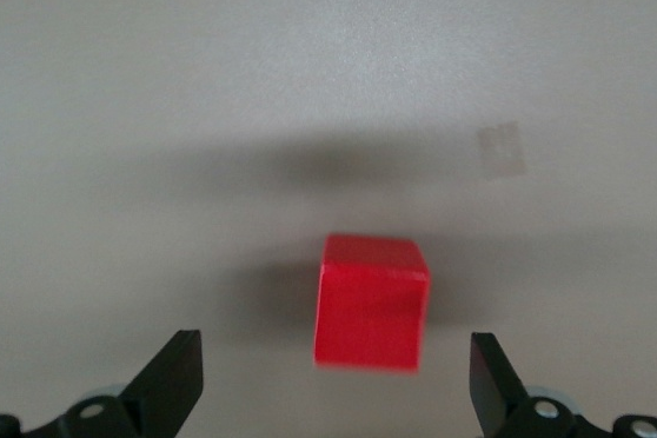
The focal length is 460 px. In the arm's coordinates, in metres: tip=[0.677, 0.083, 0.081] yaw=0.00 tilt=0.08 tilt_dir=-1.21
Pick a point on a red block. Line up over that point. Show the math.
Red block: pixel (375, 277)
Going straight down, the gripper lands at: (340, 296)
Error right in the picture ≈ 0.015 m
Error up in the picture ≈ 0.008 m
Picture right, in the arm's axes = (cos(yaw), sin(yaw)) = (cos(0.00), sin(0.00)) = (1.000, 0.000)
Picture up, in the arm's axes = (-sin(yaw), cos(yaw)) = (0.000, 1.000)
Move = error right * picture right + error up * picture up = 0.015 * (1.000, 0.000) + 0.008 * (0.000, 1.000) = (0.015, 0.008) m
Goal = tip + move = (0.677, 0.083) + (0.015, 0.008) = (0.692, 0.091) m
Length of the move = sqrt(0.015^2 + 0.008^2) = 0.017 m
Lined up before moving (within 0.02 m)? 0.017 < 0.02, so yes
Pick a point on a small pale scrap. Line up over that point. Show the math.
Small pale scrap: pixel (499, 144)
Going straight down, the gripper lands at: (340, 296)
Error right in the picture ≈ 0.087 m
Error up in the picture ≈ 0.060 m
Picture right, in the arm's axes = (cos(yaw), sin(yaw)) = (cos(0.00), sin(0.00)) = (1.000, 0.000)
Picture up, in the arm's axes = (-sin(yaw), cos(yaw)) = (0.000, 1.000)
Move = error right * picture right + error up * picture up = 0.087 * (1.000, 0.000) + 0.060 * (0.000, 1.000) = (0.087, 0.060) m
Goal = tip + move = (0.677, 0.083) + (0.087, 0.060) = (0.764, 0.143) m
Length of the move = sqrt(0.087^2 + 0.060^2) = 0.106 m
Lined up before moving (within 0.02 m)? 0.106 >= 0.02, so no
